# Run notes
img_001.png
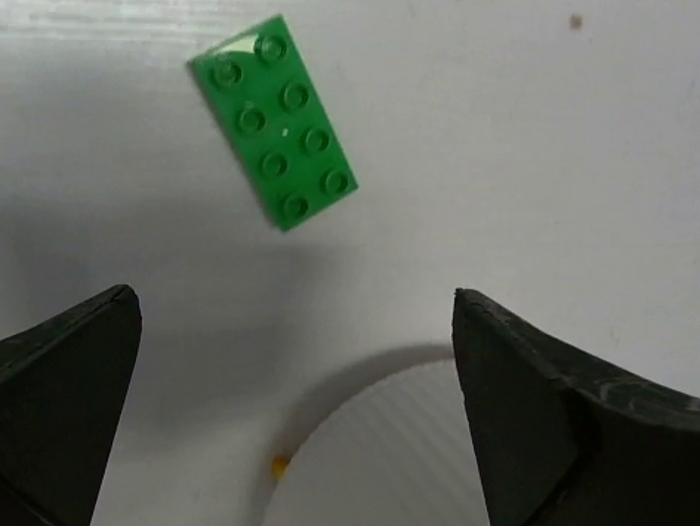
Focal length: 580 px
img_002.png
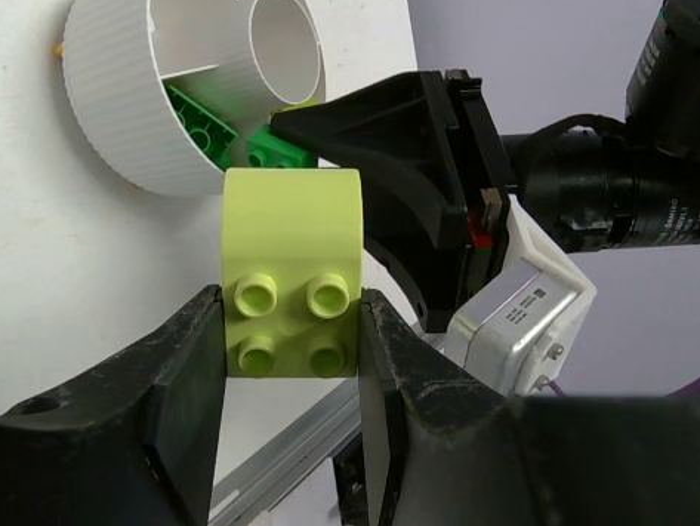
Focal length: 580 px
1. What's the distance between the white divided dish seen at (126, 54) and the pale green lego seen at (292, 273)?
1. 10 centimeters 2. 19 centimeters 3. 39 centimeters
2
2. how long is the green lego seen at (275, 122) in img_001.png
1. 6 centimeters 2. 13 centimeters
1
